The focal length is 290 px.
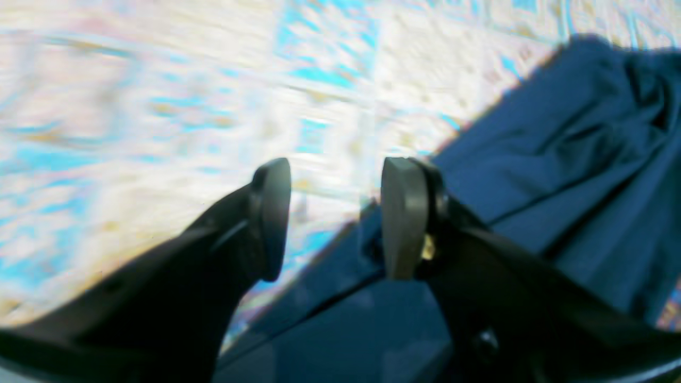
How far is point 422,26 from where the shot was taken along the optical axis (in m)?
0.25

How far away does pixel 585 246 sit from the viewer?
0.23m

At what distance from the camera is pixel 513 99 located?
0.824 feet

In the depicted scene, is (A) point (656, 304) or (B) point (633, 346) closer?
(B) point (633, 346)

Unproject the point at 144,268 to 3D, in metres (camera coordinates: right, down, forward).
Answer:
(-0.043, 0.016, 0.061)

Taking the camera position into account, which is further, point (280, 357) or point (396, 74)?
point (396, 74)

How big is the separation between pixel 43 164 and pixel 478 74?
13.08 inches

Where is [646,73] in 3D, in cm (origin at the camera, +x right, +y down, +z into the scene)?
(29.5, -11.9, 27.7)

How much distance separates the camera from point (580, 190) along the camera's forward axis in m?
0.24

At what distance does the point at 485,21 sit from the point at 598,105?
13.0cm

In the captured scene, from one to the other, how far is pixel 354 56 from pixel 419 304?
0.655 ft

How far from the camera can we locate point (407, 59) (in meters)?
0.24

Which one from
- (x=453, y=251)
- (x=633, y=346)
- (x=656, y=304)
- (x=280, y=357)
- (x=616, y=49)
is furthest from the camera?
(x=616, y=49)

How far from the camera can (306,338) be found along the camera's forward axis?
19.4 cm

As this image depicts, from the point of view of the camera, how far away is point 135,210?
0.19 metres

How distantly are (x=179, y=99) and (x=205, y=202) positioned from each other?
0.08 metres

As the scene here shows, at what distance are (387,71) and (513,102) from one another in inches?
4.49

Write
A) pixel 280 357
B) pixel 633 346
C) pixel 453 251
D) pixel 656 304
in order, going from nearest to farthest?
1. pixel 633 346
2. pixel 453 251
3. pixel 280 357
4. pixel 656 304

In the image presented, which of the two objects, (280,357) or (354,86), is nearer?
(280,357)

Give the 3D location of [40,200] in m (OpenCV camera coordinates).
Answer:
(-0.200, 0.004, 0.186)

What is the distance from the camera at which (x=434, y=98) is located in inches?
9.42

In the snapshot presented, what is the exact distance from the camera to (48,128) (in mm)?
194
